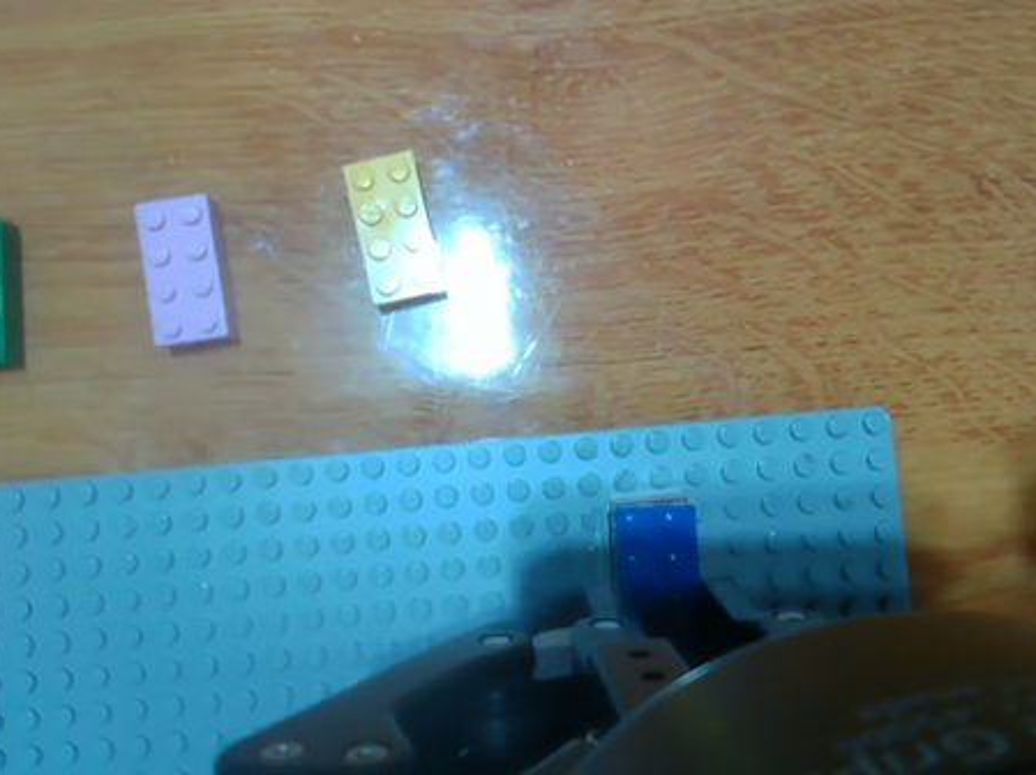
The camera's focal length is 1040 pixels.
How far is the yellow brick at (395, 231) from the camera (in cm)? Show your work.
True size ~ 3.3 cm
Opposite edges: (377, 157), (412, 301)
Size in pixels = sqrt((412 - 377)**2 + (301 - 157)**2) = 148 px
Depth = focal length * true size / size in pixels = 1040 * 3.3 / 148 = 23.2 cm
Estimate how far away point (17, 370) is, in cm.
23.8
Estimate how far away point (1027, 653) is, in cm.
9.4
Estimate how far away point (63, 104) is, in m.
0.242
